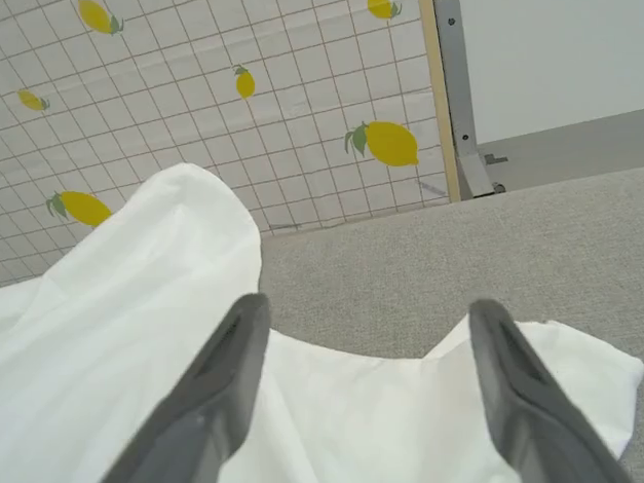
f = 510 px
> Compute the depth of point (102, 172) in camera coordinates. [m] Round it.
Approximately 0.93 m.
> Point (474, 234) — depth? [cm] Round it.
Point (474, 234) sits about 34 cm away.
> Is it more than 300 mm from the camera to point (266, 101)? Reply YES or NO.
YES
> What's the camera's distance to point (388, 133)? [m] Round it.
I'd say 0.83 m.
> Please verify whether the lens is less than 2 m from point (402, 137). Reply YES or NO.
YES
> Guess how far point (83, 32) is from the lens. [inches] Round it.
31 in.
